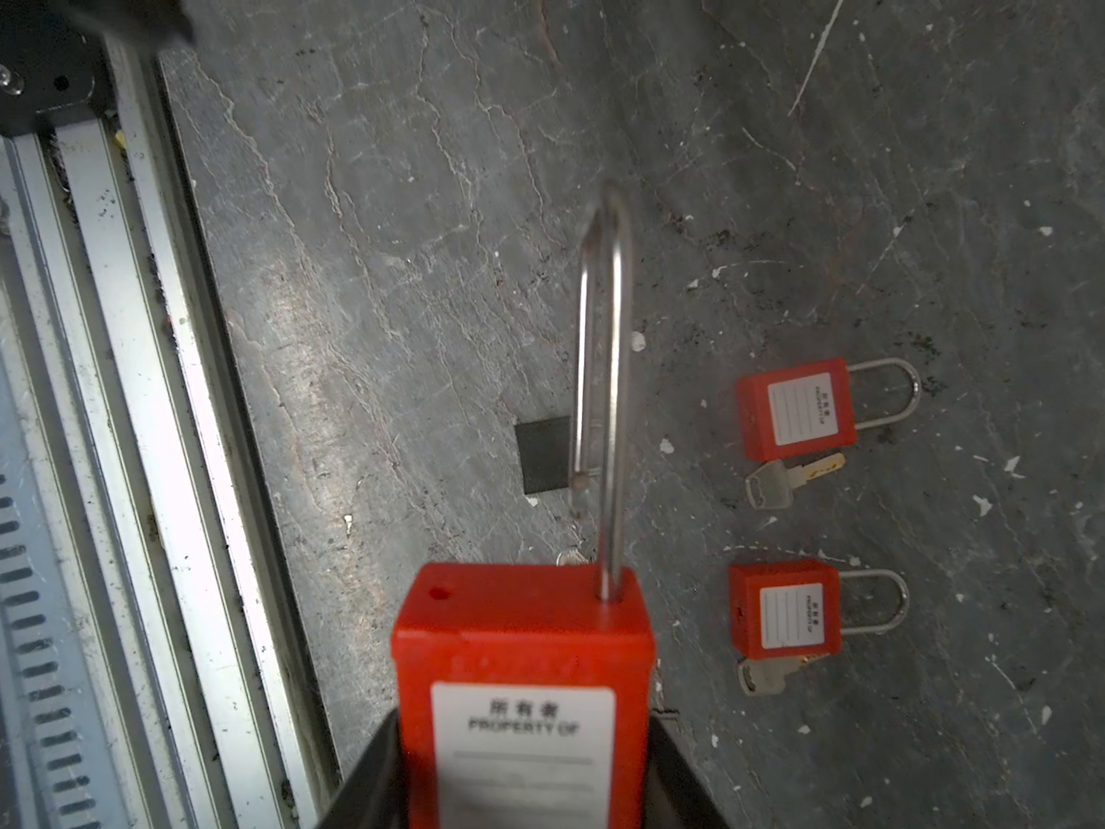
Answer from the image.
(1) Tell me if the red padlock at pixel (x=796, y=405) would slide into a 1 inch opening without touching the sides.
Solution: no
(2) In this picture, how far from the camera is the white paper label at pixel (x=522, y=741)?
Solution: Depth: 3.0 inches.
